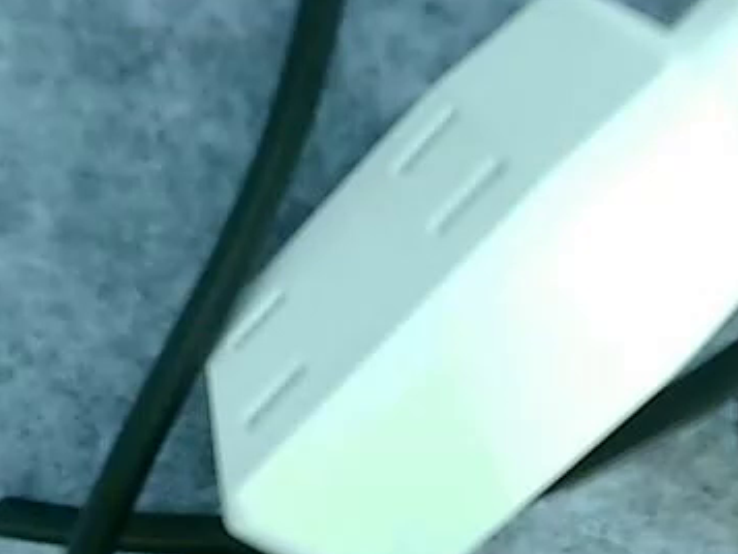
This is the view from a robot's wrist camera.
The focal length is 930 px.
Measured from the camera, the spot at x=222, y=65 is 9.8 centimeters away.
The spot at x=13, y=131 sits 10.1 centimeters from the camera.
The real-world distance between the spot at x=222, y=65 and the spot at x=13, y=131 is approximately 2.4 centimeters.
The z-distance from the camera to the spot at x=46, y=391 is 11.3 centimeters.
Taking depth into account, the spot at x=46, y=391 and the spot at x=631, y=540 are 7.2 centimeters apart.
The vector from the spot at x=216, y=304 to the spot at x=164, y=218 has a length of 1.2 centimeters.
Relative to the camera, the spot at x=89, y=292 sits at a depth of 10.8 centimeters.
